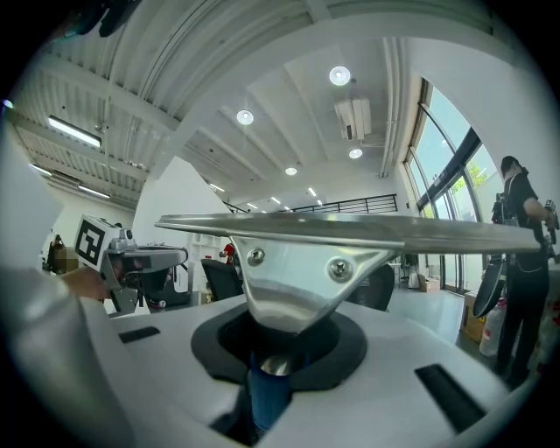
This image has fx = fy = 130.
Q: Looking at this photo, what's the depth of the point at (182, 128)? In m, please.
A: 1.15 m.
Q: The point at (255, 198) or the point at (325, 183), which one's closer?
A: The point at (325, 183).
Q: Please determine how far apart the point at (325, 183) and the point at (218, 164) are. In m, please.
A: 5.44 m.
